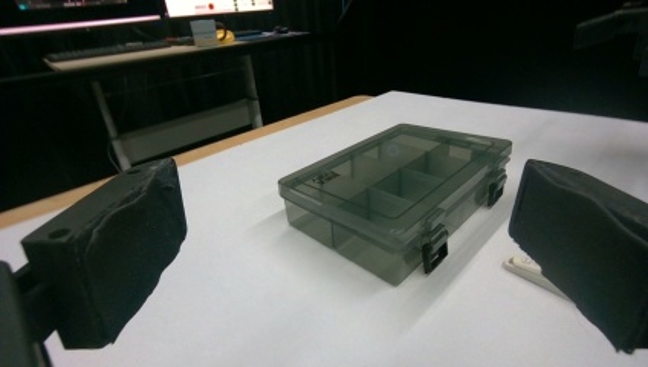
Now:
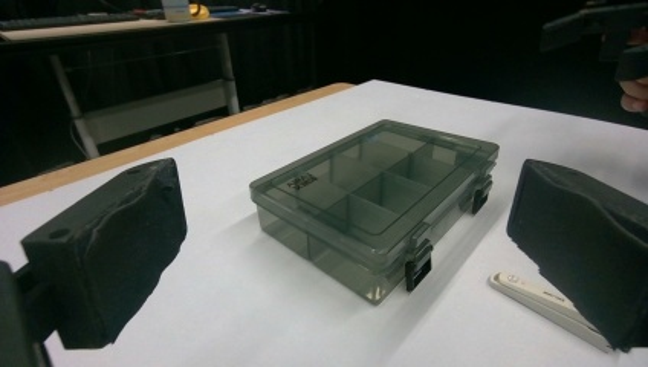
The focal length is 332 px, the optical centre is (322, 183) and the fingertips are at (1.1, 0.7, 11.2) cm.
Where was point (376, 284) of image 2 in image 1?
[395, 267]
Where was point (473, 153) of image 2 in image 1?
[486, 149]
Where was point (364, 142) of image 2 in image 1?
[383, 145]
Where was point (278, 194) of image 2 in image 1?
[305, 189]
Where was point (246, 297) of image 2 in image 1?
[275, 281]
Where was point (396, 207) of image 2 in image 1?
[413, 196]
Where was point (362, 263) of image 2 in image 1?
[382, 245]
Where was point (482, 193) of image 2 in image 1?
[496, 186]
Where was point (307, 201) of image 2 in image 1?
[331, 193]
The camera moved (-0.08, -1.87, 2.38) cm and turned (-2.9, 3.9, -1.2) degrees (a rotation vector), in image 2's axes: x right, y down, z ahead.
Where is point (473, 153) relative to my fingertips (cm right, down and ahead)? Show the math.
Same point in image 1: (486, 149)
Lens distortion: small
Without the rotation = (486, 149) rotated by (2.9, -3.9, 1.2) degrees = (460, 136)
Shift in y = 136 - 153 = -17 px
Pixels from centre = 136 - 183 = -47 px
Depth = (focal length × move down - pixels from centre × move ahead) / shift = (332 × (-1.87) - (-47) × 2.38) / (-17) = (-620.84 - (-111.86)) / (-17) = -508.98 / (-17) = 29.9 cm
Right of the camera = (x - centre x) × depth / focal length = (473 - 322) × 29.9 / 332 = 13.6 cm
Down from the camera = (y - centre y) × depth / focal length = (153 - 183) × 29.9 / 332 = -2.7 cm
From the fingertips = (right, down, depth) - fingertips = (13.6, -2.7, 29.9) - (1.1, 0.7, 11.2) = (12.5, -3.4, 18.7) cm
Between the fingers? no
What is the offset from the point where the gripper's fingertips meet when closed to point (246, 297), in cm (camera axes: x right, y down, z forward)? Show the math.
Same point in image 1: (275, 281)
Lens distortion: small
Without the rotation = (275, 281) rotated by (2.9, -3.9, 1.2) degrees = (251, 263)
Shift in y = 263 - 297 = -34 px
Pixels from centre = 263 - 183 = 80 px
Depth = (focal length × move down - pixels from centre × move ahead) / shift = (332 × (-1.87) - 80 × 2.38) / (-34) = (-620.84 - 190.4) / (-34) = -811.24 / (-34) = 23.9 cm
Right of the camera = (x - centre x) × depth / focal length = (246 - 322) × 23.9 / 332 = -5.5 cm
Down from the camera = (y - centre y) × depth / focal length = (297 - 183) × 23.9 / 332 = 8.2 cm
From the fingertips = (right, down, depth) - fingertips = (-5.5, 8.2, 23.9) - (1.1, 0.7, 11.2) = (-6.6, 7.5, 12.7) cm
Between the fingers? no
